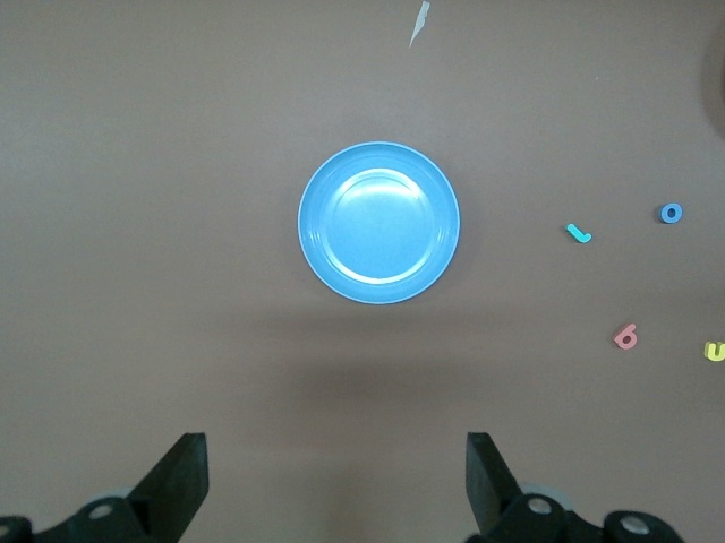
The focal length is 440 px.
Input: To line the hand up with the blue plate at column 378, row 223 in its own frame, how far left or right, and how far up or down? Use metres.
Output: 0.026 m right, then 0.094 m up.
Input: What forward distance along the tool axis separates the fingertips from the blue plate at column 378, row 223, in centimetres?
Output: Approximately 39.9 cm.
